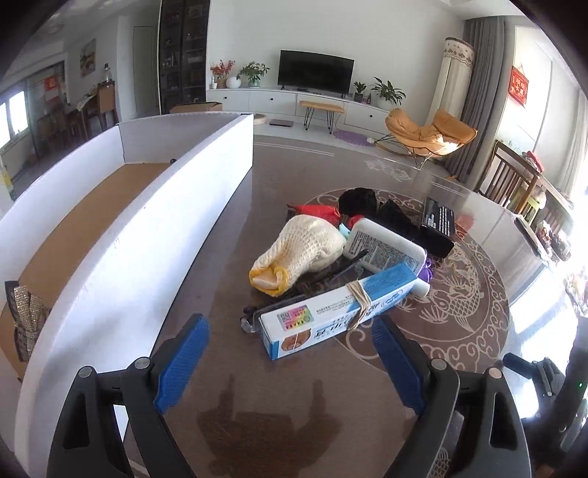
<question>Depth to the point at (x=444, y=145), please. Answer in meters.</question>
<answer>Approx. 1.381 m.</answer>
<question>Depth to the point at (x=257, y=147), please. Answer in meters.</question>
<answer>Approx. 0.474 m.</answer>
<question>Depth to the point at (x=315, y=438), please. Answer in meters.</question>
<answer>Approx. 0.130 m.</answer>
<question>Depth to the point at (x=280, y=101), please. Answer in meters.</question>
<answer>Approx. 2.293 m.</answer>
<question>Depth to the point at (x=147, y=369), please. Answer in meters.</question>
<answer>Approx. 0.064 m.</answer>
